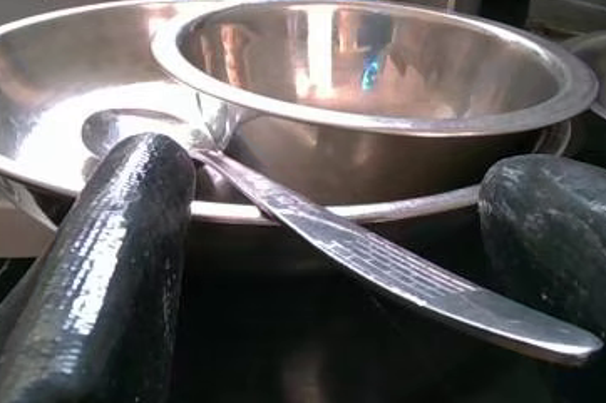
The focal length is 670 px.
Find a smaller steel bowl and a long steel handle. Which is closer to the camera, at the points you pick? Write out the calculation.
Smaller steel bowl: pixel (385, 102), depth ≈ 22.7 cm
Long steel handle: pixel (437, 291), depth ≈ 8.3 cm
Depths: 8.3 < 22.7
Answer: long steel handle
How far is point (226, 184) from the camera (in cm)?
13.9
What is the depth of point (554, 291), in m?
0.07
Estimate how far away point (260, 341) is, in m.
0.14
